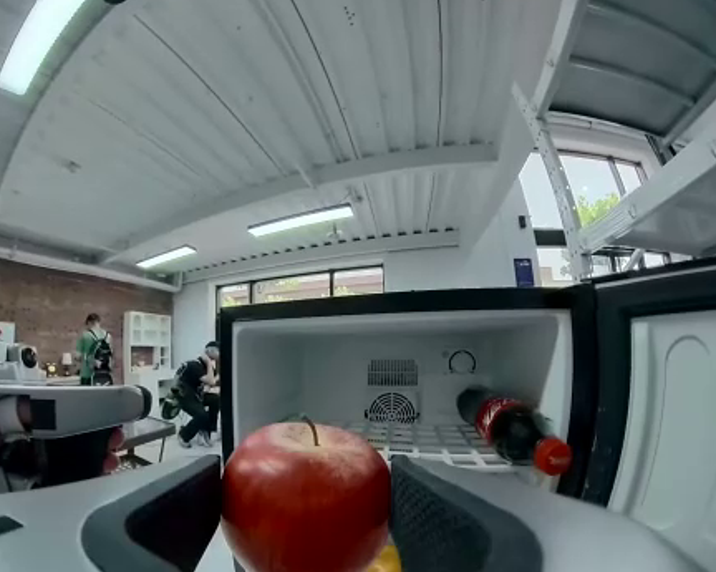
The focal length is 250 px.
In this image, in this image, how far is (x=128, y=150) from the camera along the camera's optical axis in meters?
1.50

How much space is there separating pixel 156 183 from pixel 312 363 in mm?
2757

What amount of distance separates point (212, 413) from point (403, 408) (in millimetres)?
2750

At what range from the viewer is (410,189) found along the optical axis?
9.376ft

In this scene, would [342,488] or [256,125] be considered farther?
[256,125]

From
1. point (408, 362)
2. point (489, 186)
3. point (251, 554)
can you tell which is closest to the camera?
point (251, 554)

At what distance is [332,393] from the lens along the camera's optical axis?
0.44 m

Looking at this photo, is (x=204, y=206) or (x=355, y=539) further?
(x=204, y=206)

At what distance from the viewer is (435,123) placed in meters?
1.95

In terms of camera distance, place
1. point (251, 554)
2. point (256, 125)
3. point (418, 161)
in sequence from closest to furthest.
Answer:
point (251, 554), point (256, 125), point (418, 161)

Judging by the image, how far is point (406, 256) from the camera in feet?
13.06

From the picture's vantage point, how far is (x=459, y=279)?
12.466 feet

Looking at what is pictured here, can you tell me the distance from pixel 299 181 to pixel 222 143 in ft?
2.57

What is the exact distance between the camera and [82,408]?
79mm

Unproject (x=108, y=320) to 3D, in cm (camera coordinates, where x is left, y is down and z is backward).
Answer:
(420.3, 42.1, -294.4)

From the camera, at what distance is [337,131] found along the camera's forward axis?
1958 millimetres

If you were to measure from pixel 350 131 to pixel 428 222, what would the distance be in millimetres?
2035

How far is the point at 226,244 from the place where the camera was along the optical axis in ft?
11.58

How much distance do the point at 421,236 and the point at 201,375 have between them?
143.81 inches

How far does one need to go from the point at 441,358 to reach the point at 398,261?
11.900 feet

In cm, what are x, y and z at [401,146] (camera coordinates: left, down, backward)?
(-41.9, -123.9, -219.7)

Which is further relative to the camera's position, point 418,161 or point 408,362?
point 418,161

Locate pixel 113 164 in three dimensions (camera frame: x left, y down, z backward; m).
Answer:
(2.120, -1.250, -1.567)
